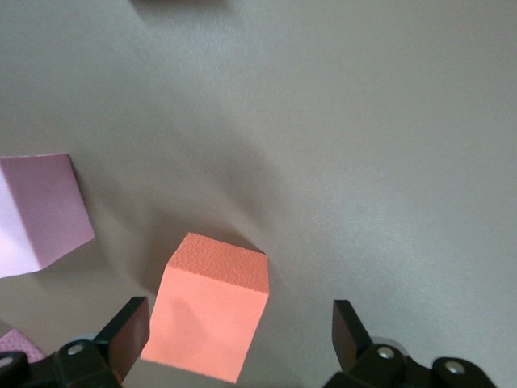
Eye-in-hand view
Which way to the pink block at <214, 287> from the tool tip, left or right?
(A) right (B) left
-> B
How far above or below the gripper's pointing line does the pink block at <214, 287> sit in the in-hand camera?
-> 1.2 cm up
